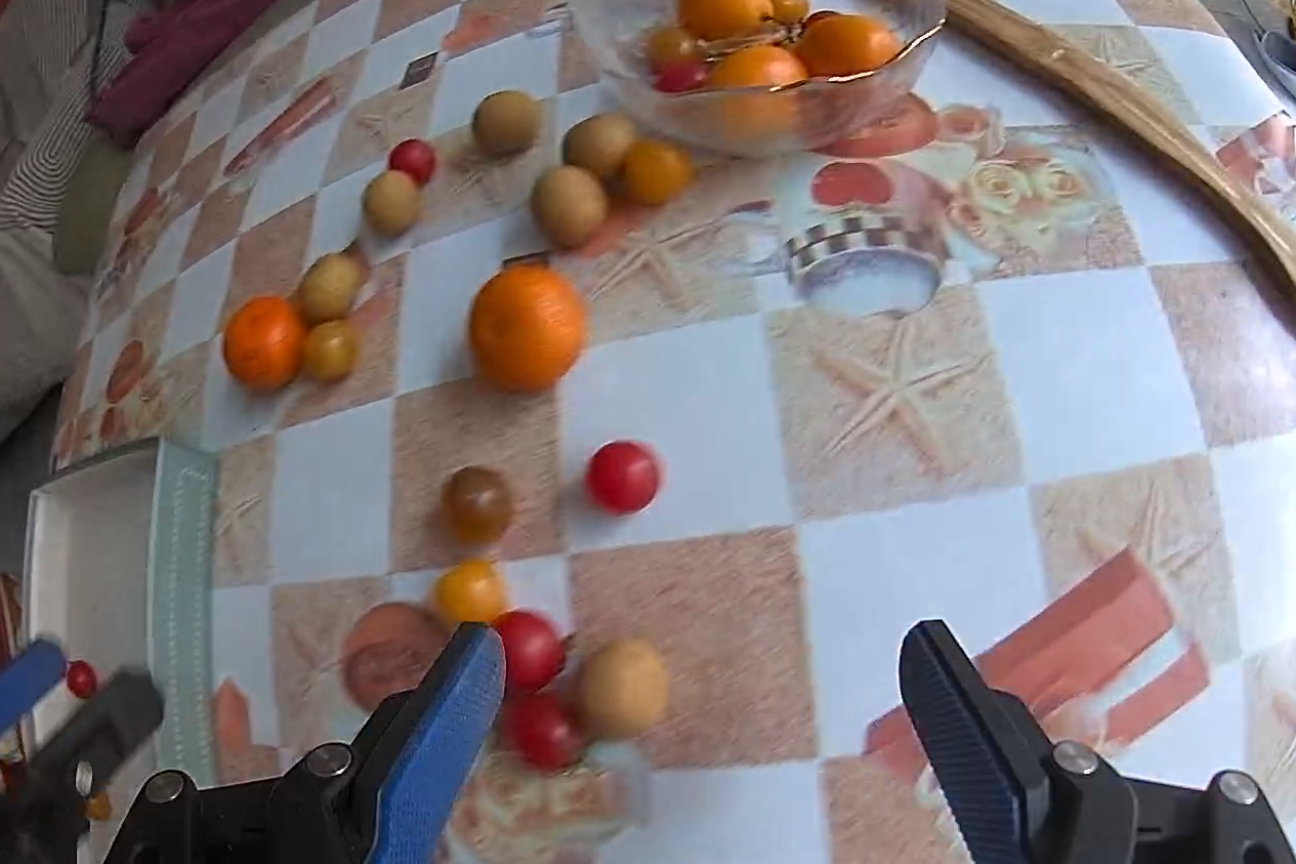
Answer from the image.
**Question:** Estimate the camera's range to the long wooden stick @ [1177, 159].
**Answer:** around 15.4 centimeters

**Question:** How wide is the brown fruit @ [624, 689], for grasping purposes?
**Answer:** around 2.2 centimeters

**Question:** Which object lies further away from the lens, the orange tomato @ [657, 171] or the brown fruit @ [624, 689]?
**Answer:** the orange tomato

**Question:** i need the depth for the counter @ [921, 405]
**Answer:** around 16.7 centimeters

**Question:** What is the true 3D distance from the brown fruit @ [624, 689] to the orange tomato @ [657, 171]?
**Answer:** around 15.4 centimeters

